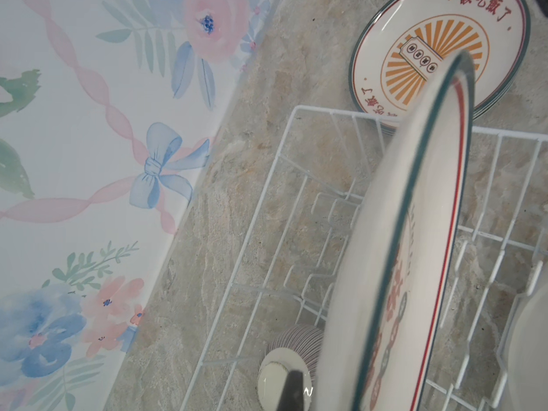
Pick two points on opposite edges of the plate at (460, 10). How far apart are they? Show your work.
Physical size ≈ 19.8 cm
Edges: (356, 45), (527, 40)
Size in the image = sqrt((527 - 356)^2 + (45 - 40)^2) = 171 px
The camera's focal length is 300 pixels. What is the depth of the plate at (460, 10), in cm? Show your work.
Distance = focal length * physical size / size in the image = 300 * 19.8 / 171 = 34.7 cm
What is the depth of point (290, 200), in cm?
44.9
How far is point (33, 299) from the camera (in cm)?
44.1
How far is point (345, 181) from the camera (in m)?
0.412
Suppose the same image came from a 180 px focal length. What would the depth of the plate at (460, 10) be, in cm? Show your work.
Distance = focal length * physical size / size in the image = 180 * 19.8 / 171 = 20.8 cm
